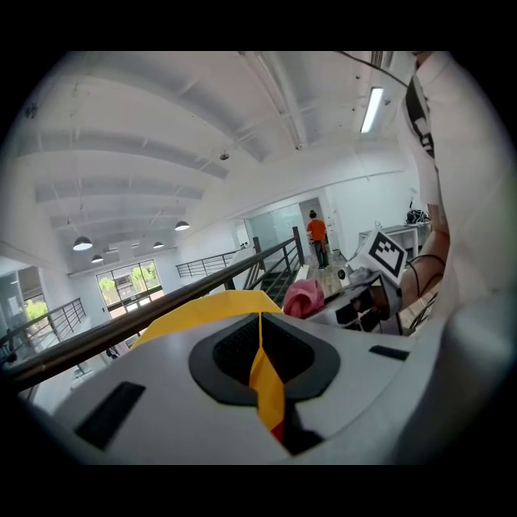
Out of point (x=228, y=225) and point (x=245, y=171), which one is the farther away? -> point (x=228, y=225)
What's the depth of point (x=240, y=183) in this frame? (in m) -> 3.76
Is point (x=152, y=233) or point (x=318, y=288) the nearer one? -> point (x=318, y=288)
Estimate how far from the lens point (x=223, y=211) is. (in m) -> 4.25
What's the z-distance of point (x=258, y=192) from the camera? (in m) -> 3.72
